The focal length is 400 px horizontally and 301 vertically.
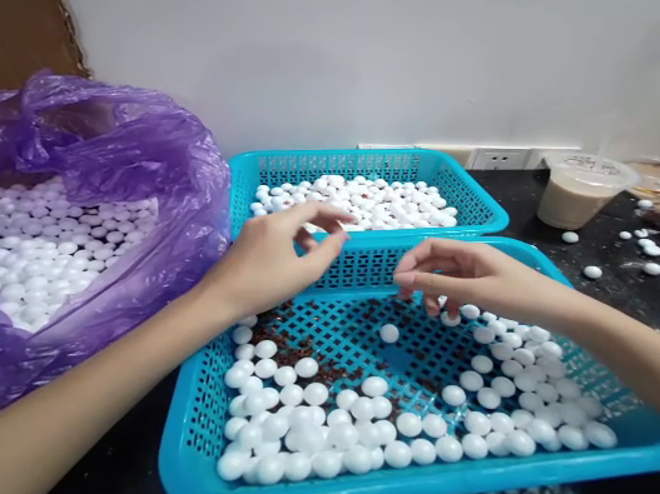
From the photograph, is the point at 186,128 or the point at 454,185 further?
the point at 454,185

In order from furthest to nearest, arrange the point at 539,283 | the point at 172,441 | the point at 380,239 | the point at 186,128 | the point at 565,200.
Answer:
the point at 565,200
the point at 380,239
the point at 186,128
the point at 539,283
the point at 172,441

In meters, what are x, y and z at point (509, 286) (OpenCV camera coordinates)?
(0.116, 0.031, 0.271)

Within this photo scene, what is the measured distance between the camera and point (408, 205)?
17.82 inches

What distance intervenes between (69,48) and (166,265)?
348mm

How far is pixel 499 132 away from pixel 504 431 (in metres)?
0.479

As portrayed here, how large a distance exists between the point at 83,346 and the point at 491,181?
541 millimetres

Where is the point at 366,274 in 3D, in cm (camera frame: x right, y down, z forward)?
(3.4, 3.0, 38.1)

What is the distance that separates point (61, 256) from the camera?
381 millimetres

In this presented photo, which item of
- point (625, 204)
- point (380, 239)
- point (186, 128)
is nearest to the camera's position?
point (186, 128)

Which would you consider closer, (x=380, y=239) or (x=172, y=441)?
(x=172, y=441)

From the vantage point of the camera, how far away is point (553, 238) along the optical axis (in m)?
0.478

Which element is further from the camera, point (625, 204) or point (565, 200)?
point (625, 204)

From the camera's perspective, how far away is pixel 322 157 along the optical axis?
0.500 metres

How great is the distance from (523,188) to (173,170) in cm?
47.8

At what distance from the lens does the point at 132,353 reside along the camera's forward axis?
236 mm

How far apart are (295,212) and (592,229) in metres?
0.406

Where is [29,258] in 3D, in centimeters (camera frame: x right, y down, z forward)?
(-26.3, 1.0, 36.8)

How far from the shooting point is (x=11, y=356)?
0.250 m

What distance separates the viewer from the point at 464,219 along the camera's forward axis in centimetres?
45.2

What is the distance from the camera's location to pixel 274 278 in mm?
263

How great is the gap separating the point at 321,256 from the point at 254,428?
0.447 ft

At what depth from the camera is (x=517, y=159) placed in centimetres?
59.0
